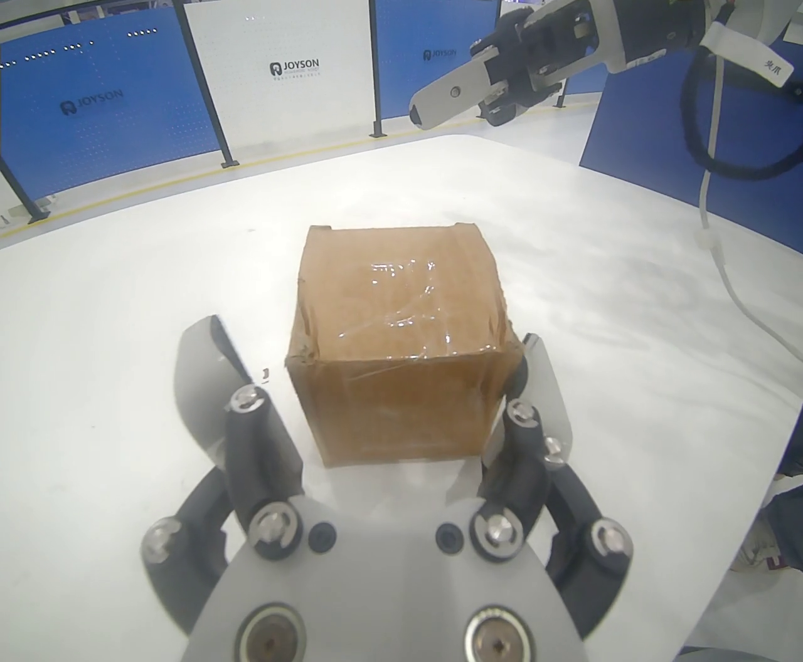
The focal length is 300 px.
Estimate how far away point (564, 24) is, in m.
0.14
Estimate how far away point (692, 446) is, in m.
0.14
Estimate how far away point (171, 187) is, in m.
2.32
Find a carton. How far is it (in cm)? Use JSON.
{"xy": [396, 340], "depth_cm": 9.6}
